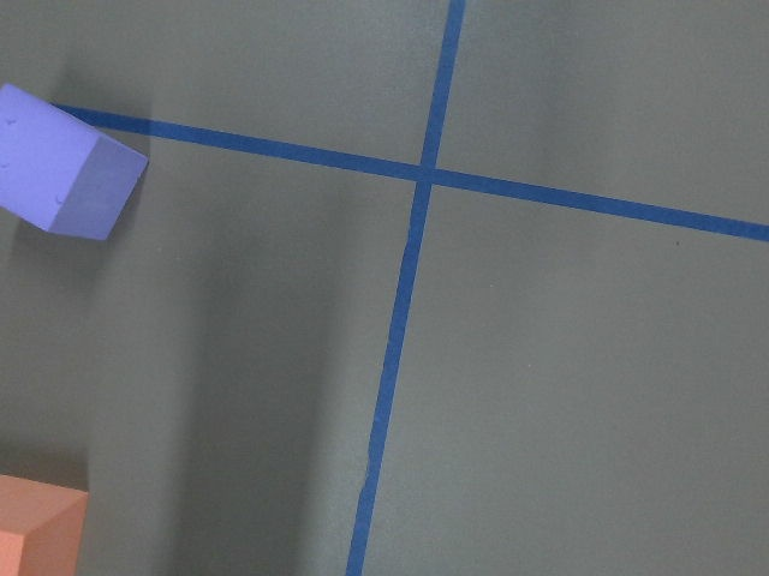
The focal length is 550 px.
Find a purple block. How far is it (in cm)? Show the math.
Location: (67, 177)
Opposite edges: (24, 218), (78, 118)
Size in pixels = √((78 - 24)² + (218 - 118)²) = 114 px
Physical size ≈ 6.1 cm
Distance = focal length · physical size / size in pixels = 550 · 6.1 / 114 = 29.4 cm
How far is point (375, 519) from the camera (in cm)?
35.7
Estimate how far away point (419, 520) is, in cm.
35.6
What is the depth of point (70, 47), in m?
0.360
